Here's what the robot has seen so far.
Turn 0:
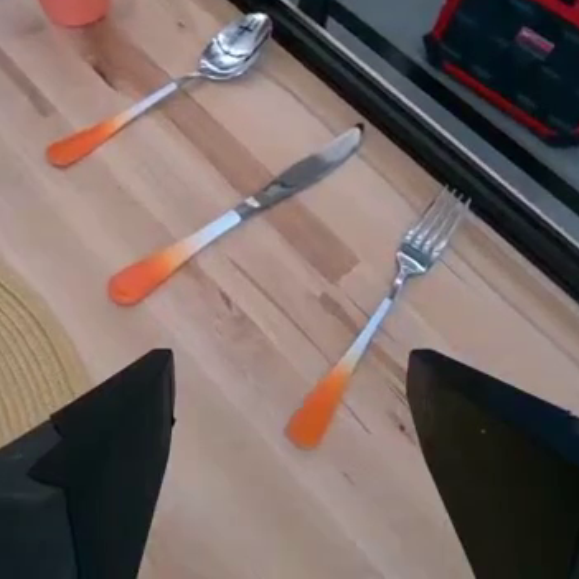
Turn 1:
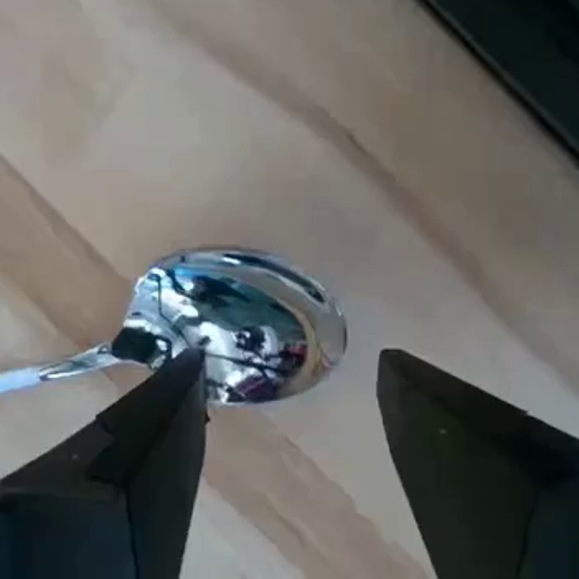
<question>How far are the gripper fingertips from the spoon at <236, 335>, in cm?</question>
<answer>2.3</answer>
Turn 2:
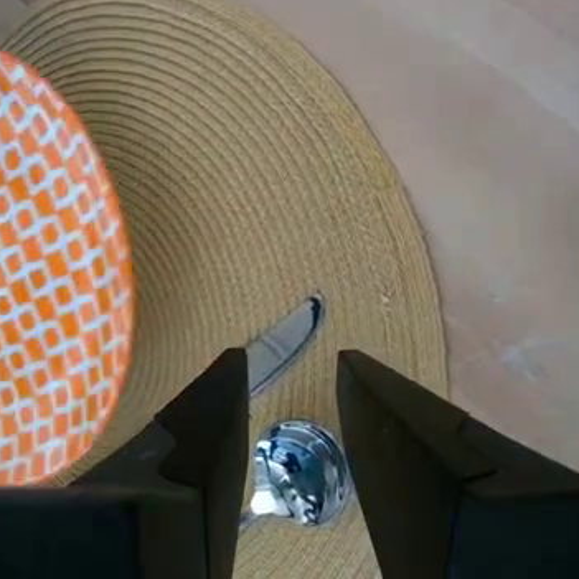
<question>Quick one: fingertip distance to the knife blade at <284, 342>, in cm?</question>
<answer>11.7</answer>
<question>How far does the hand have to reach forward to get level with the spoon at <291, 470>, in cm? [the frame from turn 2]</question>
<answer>7.4</answer>
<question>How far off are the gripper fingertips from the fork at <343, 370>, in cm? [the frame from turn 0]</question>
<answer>23.3</answer>
